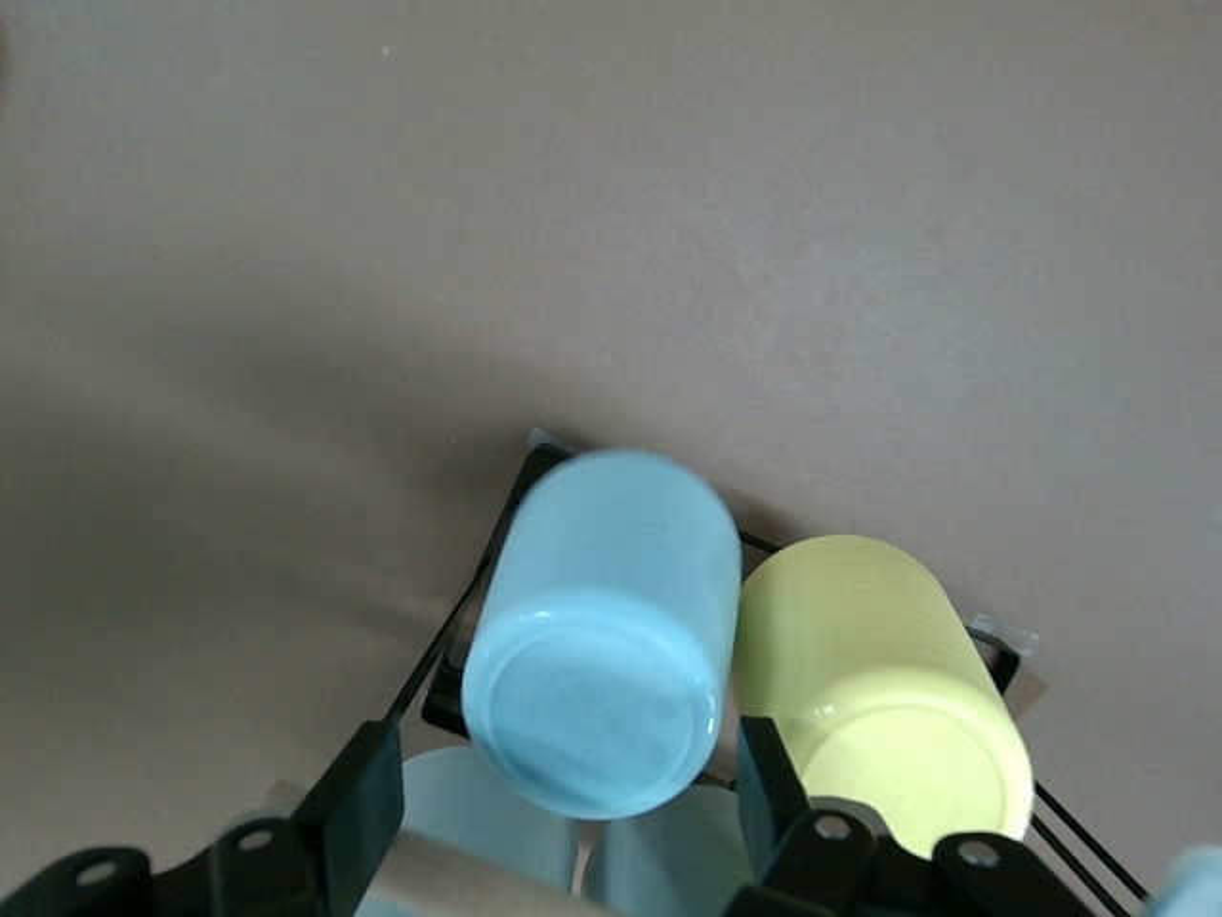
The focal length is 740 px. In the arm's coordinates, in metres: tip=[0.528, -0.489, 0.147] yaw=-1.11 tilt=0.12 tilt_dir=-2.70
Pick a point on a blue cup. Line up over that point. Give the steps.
Blue cup: pixel (606, 631)
Spot straight below the gripper: (571, 738)
Error right in the image ~ 0.008 m
Error up in the image ~ 0.026 m
Image right, in the arm's axes = (cos(yaw), sin(yaw)) = (cos(-1.11), sin(-1.11)) = (0.445, -0.896)
Image up, in the arm's axes = (-sin(yaw), cos(yaw)) = (0.896, 0.445)
Move = error right * image right + error up * image up = 0.008 * (0.445, -0.896) + 0.026 * (0.896, 0.445) = (0.027, 0.004) m
Goal = tip + move = (0.528, -0.489) + (0.027, 0.004) = (0.555, -0.485) m
Distance to move = sqrt(0.027**2 + 0.004**2) = 0.027 m
Lined up already (within 0.02 m)? 0.027 >= 0.02, so no
